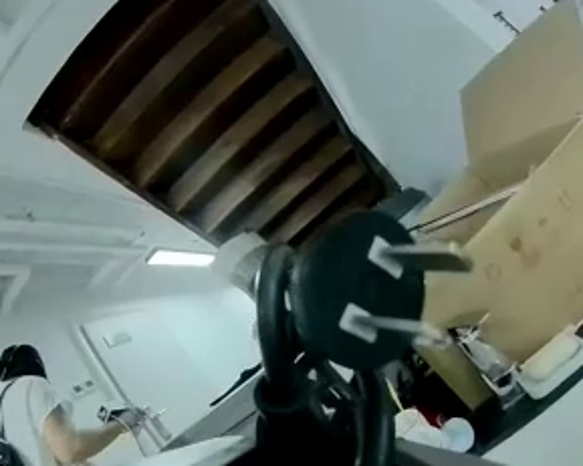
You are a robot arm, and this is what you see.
Query: How far is the spot at (107, 255) to the point @ (356, 275)? No need to be exact.
Result: 3.0 meters.
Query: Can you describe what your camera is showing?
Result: A tilted view of a white-walled room shows a black device with two pale prongs in front, a dark slatted opening overhead, cardboard on the right and a person in a white shirt at the lower left.
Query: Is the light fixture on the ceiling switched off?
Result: No, the ceiling light is lit.
Query: Report the depth value at the spot at (216, 352). No need to be exact.
Result: 3.4 meters.
Query: Please report the distance between the lens and the spot at (107, 255). No need to be exact.
Result: 2.5 meters.
Query: Are the camera and the point @ (356, 275) less than 0.038 meters apart? Return a boolean.
Result: False
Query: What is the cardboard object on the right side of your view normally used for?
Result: Packing, storing or shipping items.
